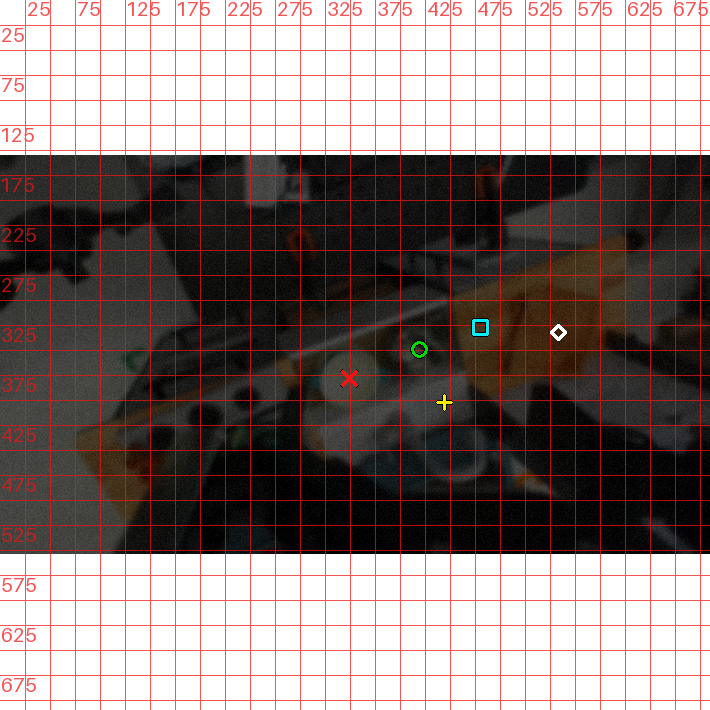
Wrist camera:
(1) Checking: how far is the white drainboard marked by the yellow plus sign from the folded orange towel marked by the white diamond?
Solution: Around 27.5 cm, point to point.
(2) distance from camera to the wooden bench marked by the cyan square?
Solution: Estimated at 81.2 cm.
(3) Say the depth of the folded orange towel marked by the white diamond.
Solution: The depth is 83.8 cm.
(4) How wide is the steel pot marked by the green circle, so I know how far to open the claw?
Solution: Looks like 13.5 cm.
